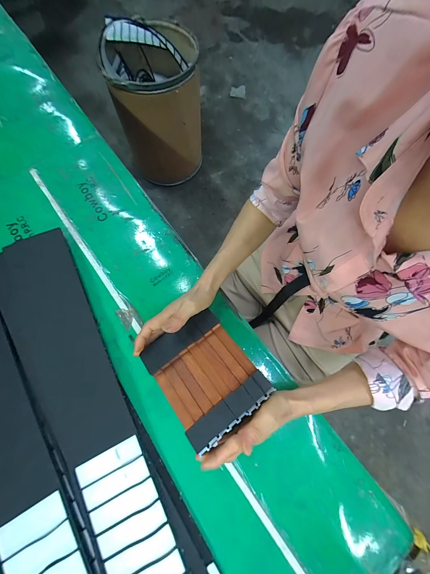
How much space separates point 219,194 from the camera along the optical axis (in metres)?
1.258

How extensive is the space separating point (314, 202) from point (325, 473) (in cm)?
38.1

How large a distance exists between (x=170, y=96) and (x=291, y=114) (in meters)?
1.058

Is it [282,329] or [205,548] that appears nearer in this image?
[205,548]

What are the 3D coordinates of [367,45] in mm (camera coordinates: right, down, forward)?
(107, -169, 164)

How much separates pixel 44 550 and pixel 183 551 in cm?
17.7

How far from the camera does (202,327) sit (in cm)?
33.3

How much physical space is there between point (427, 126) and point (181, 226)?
1.129 metres

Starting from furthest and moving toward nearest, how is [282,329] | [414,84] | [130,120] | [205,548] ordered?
[130,120]
[282,329]
[205,548]
[414,84]

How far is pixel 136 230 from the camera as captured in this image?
43.4 centimetres

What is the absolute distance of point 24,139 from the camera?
1.600 ft

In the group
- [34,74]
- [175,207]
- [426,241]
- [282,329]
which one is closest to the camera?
[426,241]

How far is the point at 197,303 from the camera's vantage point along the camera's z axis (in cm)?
31.9

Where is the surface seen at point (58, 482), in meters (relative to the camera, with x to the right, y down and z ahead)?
(-0.214, 0.267, 0.300)

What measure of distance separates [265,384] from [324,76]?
315 millimetres

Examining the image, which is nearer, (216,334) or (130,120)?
(216,334)

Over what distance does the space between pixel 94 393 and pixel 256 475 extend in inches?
10.52

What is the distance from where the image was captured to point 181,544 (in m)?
0.282

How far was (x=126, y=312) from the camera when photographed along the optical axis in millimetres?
386

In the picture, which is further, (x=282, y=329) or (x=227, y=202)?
(x=227, y=202)

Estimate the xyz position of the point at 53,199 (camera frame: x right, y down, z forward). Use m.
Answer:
(-0.317, -0.170, 0.446)

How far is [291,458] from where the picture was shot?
13.25 inches

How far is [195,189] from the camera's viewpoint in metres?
1.250
